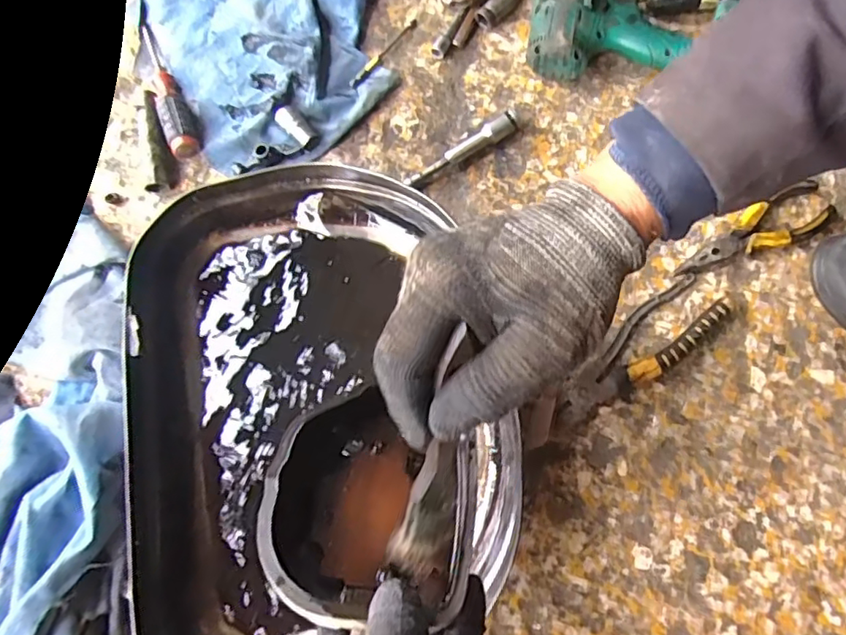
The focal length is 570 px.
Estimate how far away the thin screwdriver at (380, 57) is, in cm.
55.8
